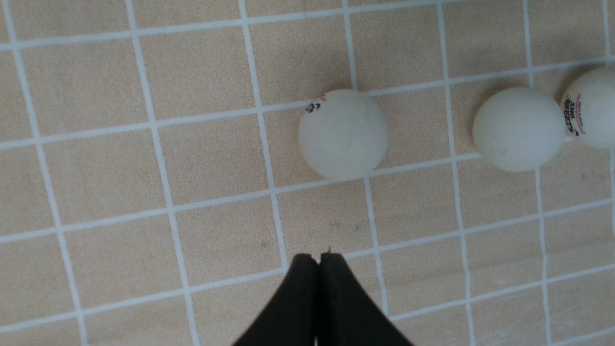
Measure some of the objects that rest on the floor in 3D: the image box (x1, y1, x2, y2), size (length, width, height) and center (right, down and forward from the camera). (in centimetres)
white ping pong ball: [472, 87, 566, 172], [3.7, 3.2, 3.6], [9.4, -2.1, 20.6] cm

